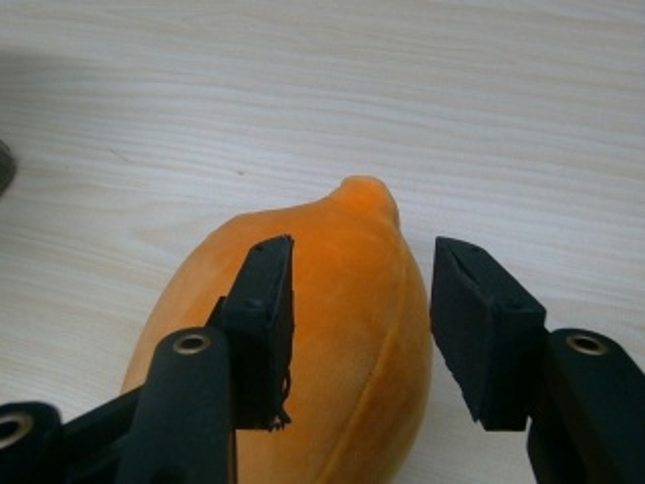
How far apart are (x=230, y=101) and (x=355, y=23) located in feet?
0.384

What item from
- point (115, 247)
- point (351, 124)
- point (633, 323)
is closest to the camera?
point (633, 323)

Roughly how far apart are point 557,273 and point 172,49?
32.0 cm

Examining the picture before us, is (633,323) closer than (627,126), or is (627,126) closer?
(633,323)

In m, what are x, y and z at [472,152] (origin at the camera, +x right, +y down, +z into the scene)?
(0.098, -0.059, 0.285)

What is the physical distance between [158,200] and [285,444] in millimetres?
222

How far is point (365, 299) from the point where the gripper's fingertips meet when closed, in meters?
0.029

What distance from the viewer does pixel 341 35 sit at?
1.102ft

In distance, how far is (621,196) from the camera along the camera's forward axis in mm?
263

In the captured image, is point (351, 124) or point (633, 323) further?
point (351, 124)

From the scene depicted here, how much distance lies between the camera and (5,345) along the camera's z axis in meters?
0.259

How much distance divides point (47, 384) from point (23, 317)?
0.047m

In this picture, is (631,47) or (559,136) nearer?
(559,136)

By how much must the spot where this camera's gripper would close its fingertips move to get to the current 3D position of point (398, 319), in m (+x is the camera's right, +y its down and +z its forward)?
(0.015, 0.016, 0.028)

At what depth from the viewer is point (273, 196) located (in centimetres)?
28.4

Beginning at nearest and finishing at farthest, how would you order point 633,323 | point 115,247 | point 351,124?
point 633,323 → point 115,247 → point 351,124

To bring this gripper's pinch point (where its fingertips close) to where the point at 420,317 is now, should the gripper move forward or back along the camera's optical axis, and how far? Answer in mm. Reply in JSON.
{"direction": "forward", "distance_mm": 32}

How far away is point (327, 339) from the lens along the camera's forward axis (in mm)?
130

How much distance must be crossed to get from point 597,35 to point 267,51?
244 millimetres

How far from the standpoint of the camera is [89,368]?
0.818 feet

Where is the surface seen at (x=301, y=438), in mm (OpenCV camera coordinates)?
(-6, 53, 117)

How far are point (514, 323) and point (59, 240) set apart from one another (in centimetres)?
29.4

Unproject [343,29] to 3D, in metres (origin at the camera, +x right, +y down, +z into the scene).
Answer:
(0.016, -0.165, 0.338)

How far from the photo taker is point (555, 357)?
66mm

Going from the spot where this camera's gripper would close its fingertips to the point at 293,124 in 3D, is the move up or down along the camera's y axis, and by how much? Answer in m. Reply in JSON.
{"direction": "up", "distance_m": 0.091}

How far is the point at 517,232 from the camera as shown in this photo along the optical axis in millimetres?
260

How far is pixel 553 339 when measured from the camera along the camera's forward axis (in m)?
0.070
